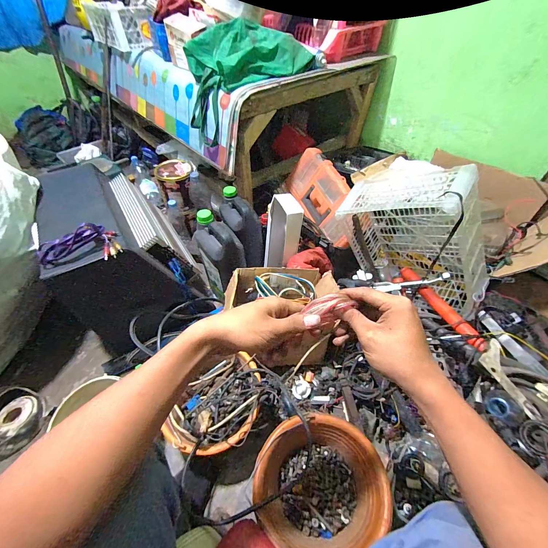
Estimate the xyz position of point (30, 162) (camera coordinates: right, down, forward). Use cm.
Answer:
(-143.7, -65.7, 156.9)

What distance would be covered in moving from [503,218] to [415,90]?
57.6 centimetres

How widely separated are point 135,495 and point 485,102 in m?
1.31

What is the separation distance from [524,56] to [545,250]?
559 mm

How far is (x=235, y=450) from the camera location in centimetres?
71.1

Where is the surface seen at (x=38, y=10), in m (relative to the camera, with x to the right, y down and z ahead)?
(-1.409, -1.577, 1.596)

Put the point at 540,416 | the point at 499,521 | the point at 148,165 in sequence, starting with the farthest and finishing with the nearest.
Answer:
the point at 148,165
the point at 540,416
the point at 499,521

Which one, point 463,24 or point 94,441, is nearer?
point 94,441

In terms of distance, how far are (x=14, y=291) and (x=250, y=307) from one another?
28.98 inches

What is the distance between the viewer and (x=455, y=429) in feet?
0.82

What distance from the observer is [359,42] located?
94.5 cm

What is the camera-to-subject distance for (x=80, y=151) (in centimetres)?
156.7

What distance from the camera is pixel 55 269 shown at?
598 mm

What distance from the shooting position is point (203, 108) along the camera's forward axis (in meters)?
0.87

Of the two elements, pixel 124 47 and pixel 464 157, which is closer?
pixel 464 157

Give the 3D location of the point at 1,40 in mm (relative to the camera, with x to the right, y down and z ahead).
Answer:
(-1660, -1423, 1624)

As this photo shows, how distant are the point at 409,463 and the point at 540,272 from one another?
67.3 centimetres

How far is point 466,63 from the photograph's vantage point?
854 mm

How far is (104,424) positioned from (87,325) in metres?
0.85

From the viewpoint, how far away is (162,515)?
309 mm

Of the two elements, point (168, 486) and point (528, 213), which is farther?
point (528, 213)

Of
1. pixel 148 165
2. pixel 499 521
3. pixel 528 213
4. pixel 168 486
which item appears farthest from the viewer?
pixel 148 165

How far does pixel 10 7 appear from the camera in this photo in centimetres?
154.5
